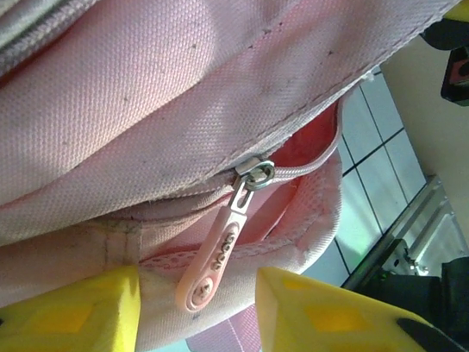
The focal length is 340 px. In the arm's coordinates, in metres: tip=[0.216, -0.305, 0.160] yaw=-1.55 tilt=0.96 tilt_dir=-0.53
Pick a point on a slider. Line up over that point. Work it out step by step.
Slider: at (255, 175)
Spot straight below the gripper: (196, 282)
Offset right in the picture ~ 0.006 m
Offset up in the picture ~ 0.027 m
Picture right, in the arm's axes = (cos(yaw), sin(yaw)) = (cos(-1.55), sin(-1.55)) = (0.021, -1.000)
Picture up, in the arm's axes = (-sin(yaw), cos(yaw)) = (1.000, 0.021)
Move = offset right * picture right + offset up * picture up = 0.006 * (0.021, -1.000) + 0.027 * (1.000, 0.021) = (0.027, -0.005) m
Goal = tip + move = (0.216, -0.305) + (0.027, -0.005) = (0.243, -0.310) m
Length of the move = sqrt(0.027**2 + (-0.005)**2) = 0.027 m
Lined up to begin with (within 0.02 m)? 0.027 >= 0.02, so no
